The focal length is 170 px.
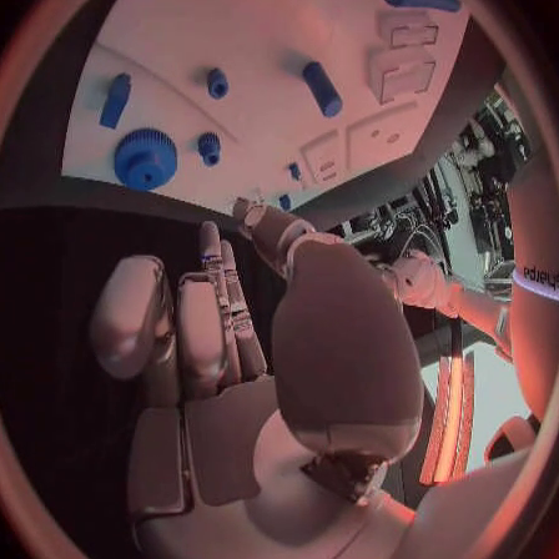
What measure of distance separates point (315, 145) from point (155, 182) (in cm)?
18.8

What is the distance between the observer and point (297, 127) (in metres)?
0.157

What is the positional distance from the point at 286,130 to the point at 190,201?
151 millimetres

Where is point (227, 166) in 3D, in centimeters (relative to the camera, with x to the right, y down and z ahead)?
(-6.2, -11.1, 18.2)

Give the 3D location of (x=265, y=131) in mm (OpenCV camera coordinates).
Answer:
(-13, -124, 150)

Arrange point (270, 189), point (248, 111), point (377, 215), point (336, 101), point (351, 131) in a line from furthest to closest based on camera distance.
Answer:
point (377, 215)
point (270, 189)
point (351, 131)
point (248, 111)
point (336, 101)

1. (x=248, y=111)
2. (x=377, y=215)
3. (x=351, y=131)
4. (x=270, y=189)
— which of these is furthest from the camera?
(x=377, y=215)

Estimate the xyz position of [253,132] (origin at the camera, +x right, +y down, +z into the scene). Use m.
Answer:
(-0.025, -0.121, 0.147)

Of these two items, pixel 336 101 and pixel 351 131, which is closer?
pixel 336 101

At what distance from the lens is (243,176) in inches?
8.39

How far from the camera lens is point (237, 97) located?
0.334ft

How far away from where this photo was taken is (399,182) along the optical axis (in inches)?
16.36

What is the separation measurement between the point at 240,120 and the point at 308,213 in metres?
0.352

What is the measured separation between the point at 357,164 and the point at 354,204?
10.21 inches

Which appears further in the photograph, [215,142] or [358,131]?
[358,131]

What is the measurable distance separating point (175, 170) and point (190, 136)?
0.031m

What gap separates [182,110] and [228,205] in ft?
0.562

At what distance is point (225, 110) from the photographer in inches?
4.28

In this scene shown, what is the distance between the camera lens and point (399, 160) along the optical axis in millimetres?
282

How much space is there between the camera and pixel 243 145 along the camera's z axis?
15.9 centimetres

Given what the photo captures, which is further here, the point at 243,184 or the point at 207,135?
the point at 243,184

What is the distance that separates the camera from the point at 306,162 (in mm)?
225

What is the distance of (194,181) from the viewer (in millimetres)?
179
